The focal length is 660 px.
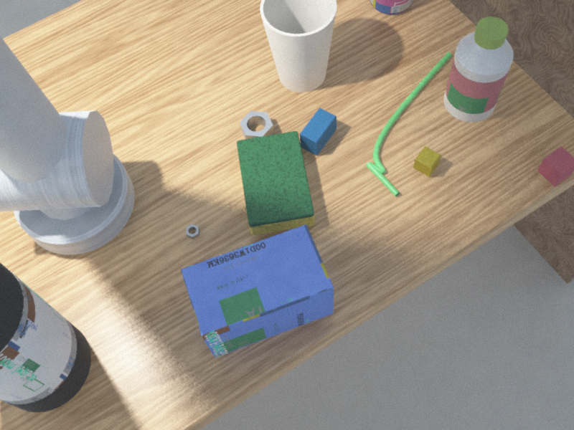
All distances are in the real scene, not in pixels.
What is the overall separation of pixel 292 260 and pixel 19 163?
246 mm

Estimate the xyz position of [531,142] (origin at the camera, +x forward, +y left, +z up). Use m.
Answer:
(0.706, -0.262, 0.077)

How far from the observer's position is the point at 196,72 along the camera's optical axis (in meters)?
0.776

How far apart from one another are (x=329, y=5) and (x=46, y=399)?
1.551ft

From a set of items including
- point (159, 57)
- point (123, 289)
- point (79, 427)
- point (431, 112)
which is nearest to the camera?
point (79, 427)

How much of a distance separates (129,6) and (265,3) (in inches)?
9.23

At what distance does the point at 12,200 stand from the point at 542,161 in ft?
1.703

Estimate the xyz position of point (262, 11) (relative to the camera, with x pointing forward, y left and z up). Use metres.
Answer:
(0.671, 0.025, 0.208)

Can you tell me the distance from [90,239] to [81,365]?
0.125 meters

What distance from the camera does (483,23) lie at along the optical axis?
0.635 meters

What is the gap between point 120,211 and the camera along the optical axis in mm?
666

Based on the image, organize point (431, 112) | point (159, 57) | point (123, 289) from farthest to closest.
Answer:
point (159, 57), point (431, 112), point (123, 289)

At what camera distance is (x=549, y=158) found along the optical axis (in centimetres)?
66.8

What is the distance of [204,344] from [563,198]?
2.792 ft

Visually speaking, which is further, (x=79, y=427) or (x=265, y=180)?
(x=265, y=180)

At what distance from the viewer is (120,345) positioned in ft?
2.073

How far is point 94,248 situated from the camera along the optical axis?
0.672m

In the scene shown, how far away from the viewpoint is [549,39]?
102.8 cm

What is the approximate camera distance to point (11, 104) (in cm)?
49.0

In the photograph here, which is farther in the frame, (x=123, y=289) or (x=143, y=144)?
(x=143, y=144)

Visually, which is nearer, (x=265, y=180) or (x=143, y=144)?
(x=265, y=180)

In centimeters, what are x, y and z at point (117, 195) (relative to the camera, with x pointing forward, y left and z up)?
(66.6, 17.2, 2.0)

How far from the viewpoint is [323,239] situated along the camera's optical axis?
669 millimetres
